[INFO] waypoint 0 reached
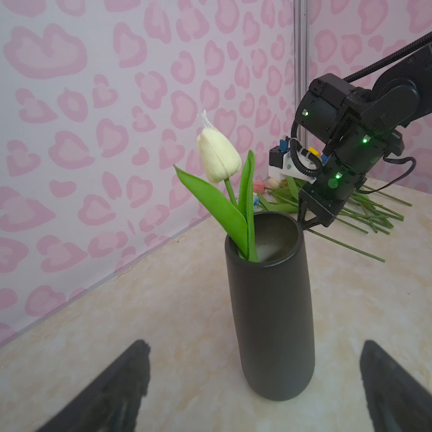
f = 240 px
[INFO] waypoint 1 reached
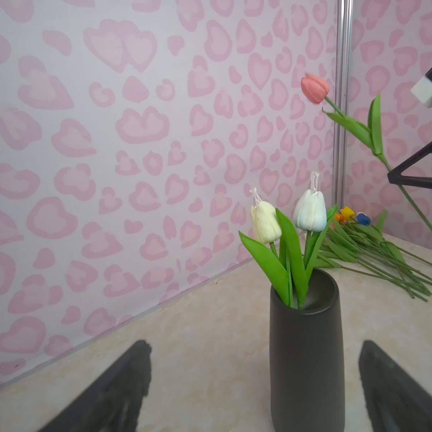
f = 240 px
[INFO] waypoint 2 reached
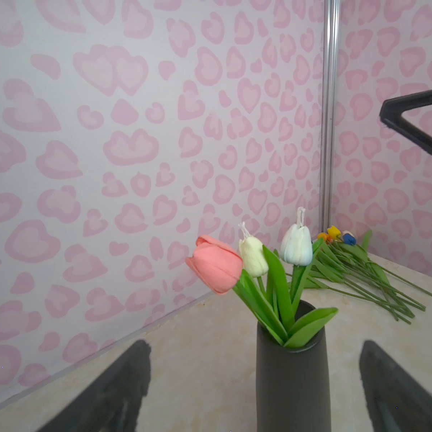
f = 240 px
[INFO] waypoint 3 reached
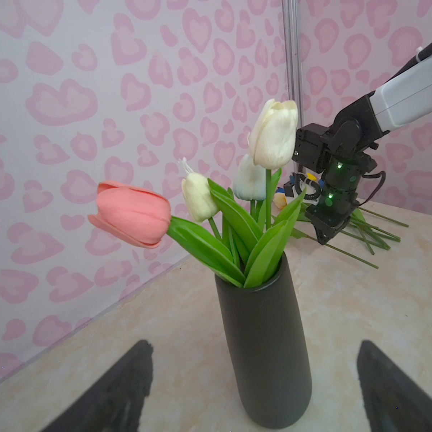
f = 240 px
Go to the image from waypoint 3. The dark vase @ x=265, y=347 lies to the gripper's right.
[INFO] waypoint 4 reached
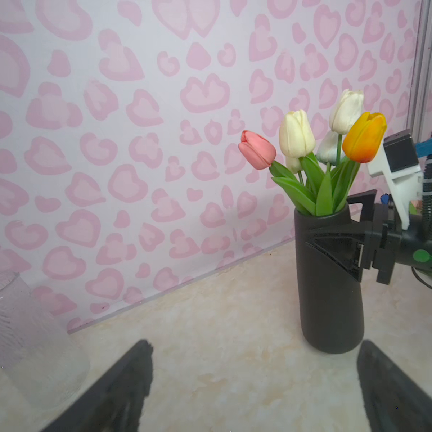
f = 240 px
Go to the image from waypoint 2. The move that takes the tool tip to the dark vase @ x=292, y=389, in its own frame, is 42 millimetres right, 161 millimetres down and 79 millimetres forward.
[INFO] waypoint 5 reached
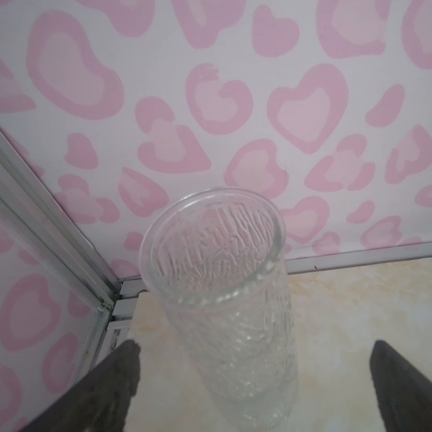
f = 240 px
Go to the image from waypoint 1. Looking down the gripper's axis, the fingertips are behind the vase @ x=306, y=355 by 94 millimetres.
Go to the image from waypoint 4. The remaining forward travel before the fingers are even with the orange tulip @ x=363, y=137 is 169 millimetres.
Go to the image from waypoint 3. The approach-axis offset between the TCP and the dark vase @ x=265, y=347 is 92 millimetres.
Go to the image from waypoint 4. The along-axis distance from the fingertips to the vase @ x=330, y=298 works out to 178 millimetres.
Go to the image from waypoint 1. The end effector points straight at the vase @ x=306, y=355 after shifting 56 millimetres right and 135 millimetres down.
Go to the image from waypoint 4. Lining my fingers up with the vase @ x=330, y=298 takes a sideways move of 108 millimetres right.
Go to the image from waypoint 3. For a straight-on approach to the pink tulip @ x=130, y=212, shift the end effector 68 millimetres left and 27 millimetres up.
